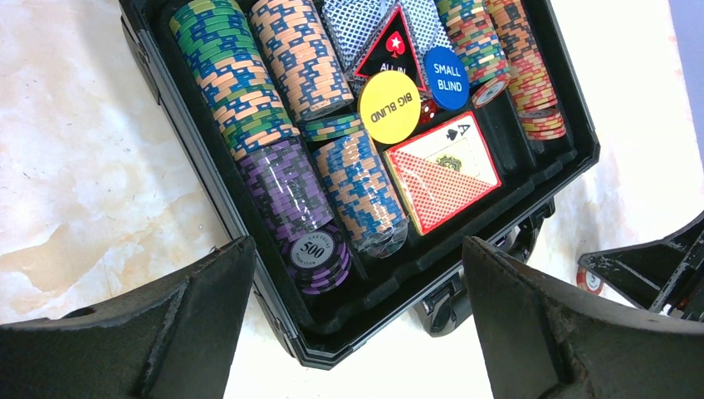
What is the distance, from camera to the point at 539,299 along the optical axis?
0.284 feet

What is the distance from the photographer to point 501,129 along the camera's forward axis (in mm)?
321

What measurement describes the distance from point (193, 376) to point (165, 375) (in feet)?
0.048

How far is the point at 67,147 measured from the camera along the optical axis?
18.4cm

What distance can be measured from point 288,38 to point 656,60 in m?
0.568

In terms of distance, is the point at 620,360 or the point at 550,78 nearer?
the point at 620,360

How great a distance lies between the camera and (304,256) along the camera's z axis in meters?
0.201

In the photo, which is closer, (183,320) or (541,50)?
(183,320)

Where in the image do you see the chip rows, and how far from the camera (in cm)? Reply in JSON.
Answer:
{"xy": [242, 92], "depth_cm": 18.3}

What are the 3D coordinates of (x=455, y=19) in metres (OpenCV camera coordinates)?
(0.075, -0.138, 0.274)

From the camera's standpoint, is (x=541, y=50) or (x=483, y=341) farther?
(x=541, y=50)

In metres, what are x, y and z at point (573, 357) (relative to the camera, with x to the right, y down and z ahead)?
(0.044, 0.033, 0.073)

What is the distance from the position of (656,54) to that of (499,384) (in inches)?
24.10

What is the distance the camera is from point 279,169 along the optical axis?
7.45 inches

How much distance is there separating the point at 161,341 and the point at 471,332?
0.274 metres

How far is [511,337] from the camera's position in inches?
4.00

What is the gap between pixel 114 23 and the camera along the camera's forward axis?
199 mm

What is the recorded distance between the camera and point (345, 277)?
0.725ft
